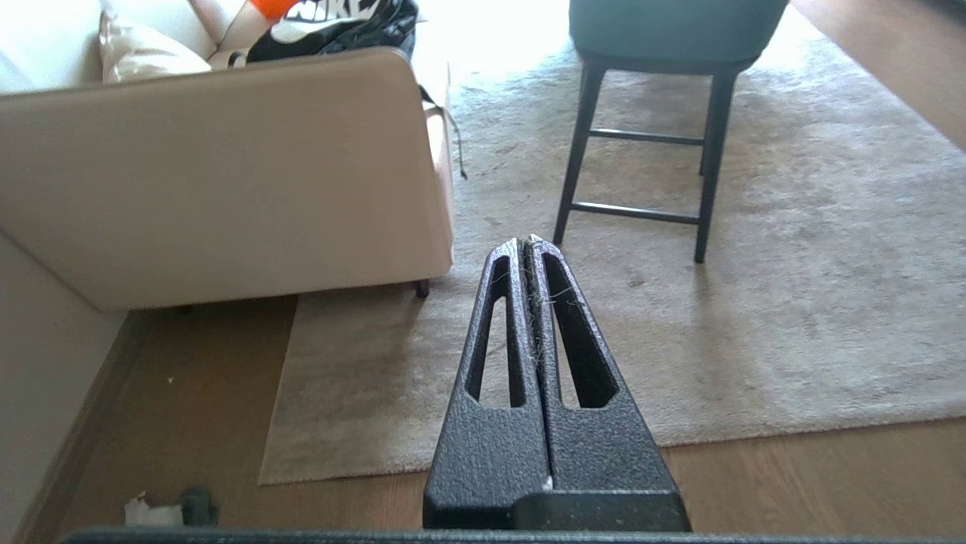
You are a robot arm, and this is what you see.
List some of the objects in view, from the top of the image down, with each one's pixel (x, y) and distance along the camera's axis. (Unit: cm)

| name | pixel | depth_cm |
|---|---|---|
| black Nike bag | [392, 23] | 117.7 |
| dark bar stool | [720, 39] | 86.3 |
| beige pillow | [130, 51] | 96.0 |
| beige sofa | [309, 174] | 87.7 |
| gray rug | [829, 292] | 117.0 |
| white crumpled object | [137, 511] | 96.8 |

